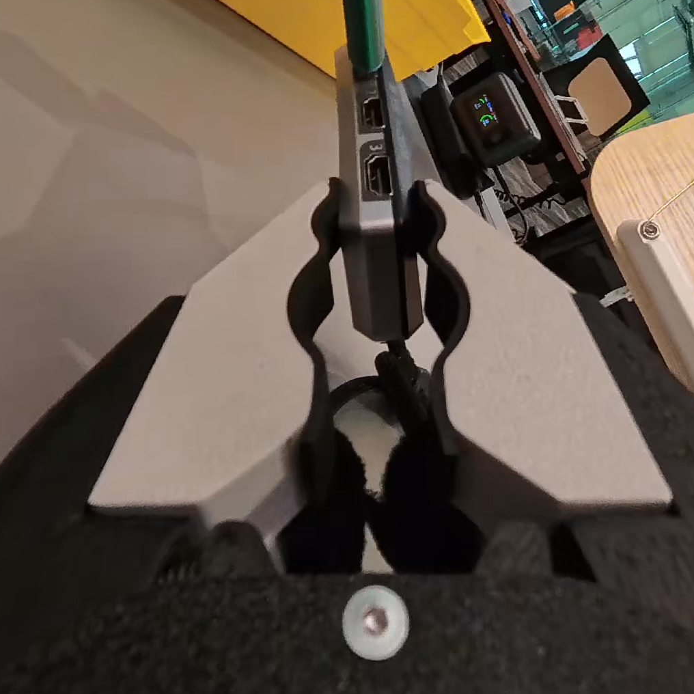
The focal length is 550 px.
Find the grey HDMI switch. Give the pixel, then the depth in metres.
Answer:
(378, 247), 0.121 metres

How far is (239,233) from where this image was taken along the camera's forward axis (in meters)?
0.227

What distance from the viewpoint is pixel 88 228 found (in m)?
0.170

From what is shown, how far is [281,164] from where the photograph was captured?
0.895ft

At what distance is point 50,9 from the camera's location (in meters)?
0.185

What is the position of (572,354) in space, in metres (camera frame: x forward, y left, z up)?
(0.082, -0.034, 0.000)

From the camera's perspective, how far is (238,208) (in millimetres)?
231

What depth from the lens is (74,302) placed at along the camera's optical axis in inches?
6.27

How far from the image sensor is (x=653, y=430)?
0.235ft

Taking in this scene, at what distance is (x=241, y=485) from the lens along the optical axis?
0.232 ft

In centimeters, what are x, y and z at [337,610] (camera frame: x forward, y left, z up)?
(5.6, 0.1, -2.3)
